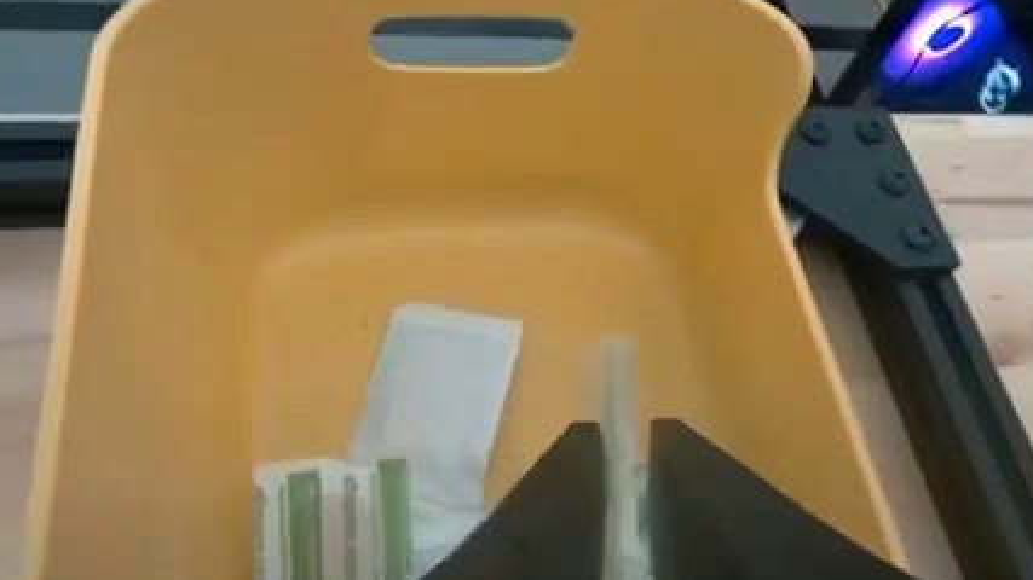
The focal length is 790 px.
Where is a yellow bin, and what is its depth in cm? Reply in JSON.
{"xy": [315, 184], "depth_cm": 20.0}
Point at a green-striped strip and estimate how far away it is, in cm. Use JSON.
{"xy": [306, 518], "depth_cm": 17.1}
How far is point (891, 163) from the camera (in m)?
0.238
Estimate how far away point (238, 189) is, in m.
0.183
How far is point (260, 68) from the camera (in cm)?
16.8
